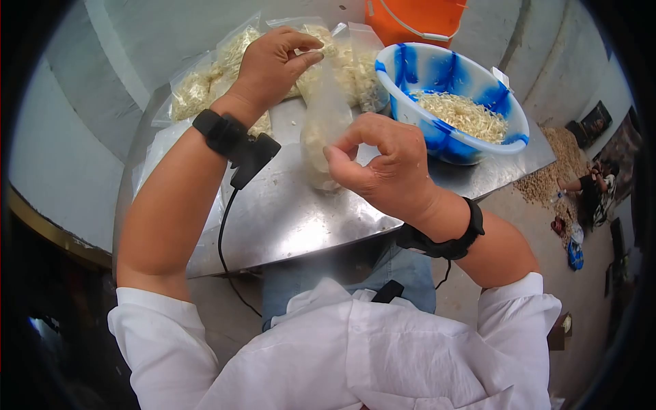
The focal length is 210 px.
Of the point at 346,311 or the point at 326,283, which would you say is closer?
the point at 346,311

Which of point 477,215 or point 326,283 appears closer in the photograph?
point 477,215

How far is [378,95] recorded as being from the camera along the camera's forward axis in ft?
1.344

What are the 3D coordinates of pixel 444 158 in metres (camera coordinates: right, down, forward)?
(0.232, -0.084, 0.370)

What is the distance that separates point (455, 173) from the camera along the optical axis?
38.9cm

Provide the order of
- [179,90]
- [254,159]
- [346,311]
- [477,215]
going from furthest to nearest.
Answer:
[179,90]
[346,311]
[254,159]
[477,215]

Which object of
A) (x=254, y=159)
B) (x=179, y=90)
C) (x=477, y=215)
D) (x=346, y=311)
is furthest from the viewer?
(x=179, y=90)

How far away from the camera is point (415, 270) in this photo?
45.4 cm

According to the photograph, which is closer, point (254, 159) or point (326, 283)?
point (254, 159)

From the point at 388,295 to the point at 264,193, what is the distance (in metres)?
0.300

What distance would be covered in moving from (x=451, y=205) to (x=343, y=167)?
10.8 cm

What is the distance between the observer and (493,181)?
372 millimetres

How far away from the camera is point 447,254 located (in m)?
0.193

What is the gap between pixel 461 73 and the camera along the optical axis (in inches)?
16.54

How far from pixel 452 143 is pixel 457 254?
0.219m

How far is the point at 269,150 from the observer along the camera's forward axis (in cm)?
22.8

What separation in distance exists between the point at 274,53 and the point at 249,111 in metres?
0.063

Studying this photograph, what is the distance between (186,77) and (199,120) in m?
0.487

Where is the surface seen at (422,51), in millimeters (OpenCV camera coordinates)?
(244, -388, 408)

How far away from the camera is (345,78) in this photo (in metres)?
0.423

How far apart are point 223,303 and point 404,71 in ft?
4.134

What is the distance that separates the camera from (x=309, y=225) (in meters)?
0.345

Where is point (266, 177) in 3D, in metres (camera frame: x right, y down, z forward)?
(-0.119, -0.041, 0.384)
